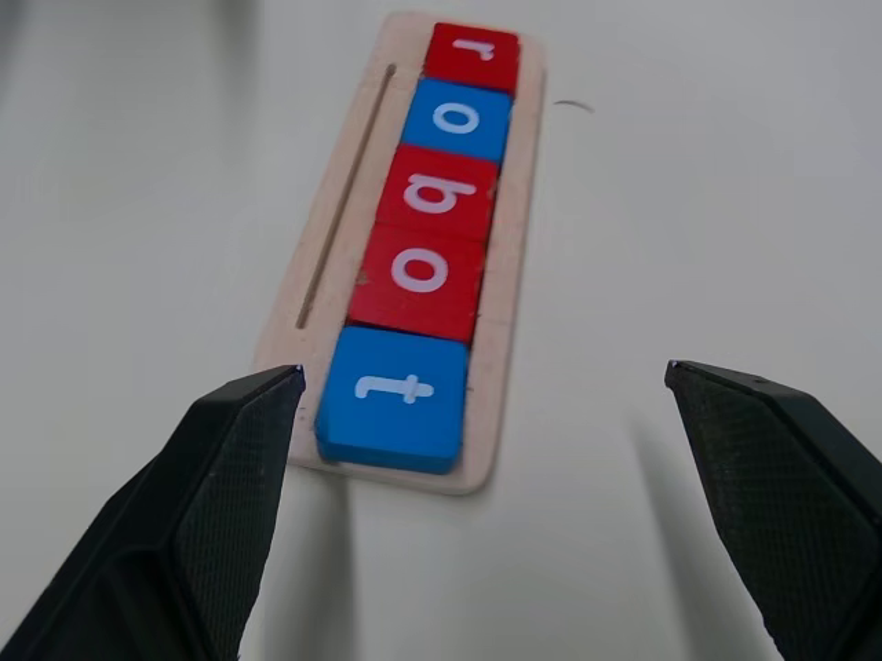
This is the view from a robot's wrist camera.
If the photo were a map with north at the top, would the red block at pixel x=418, y=285 be south of the blue block at pixel x=393, y=398? no
Measuring in pixels up from the bottom edge of the photo, is the blue block at pixel x=393, y=398 at a greater height than the thin groove at pixel x=390, y=69? no
